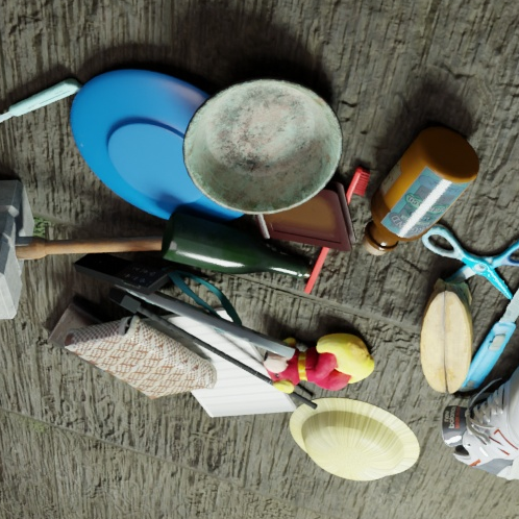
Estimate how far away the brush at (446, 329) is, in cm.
110.1
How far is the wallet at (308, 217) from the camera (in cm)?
103.8
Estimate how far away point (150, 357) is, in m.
1.251
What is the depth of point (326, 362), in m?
1.172
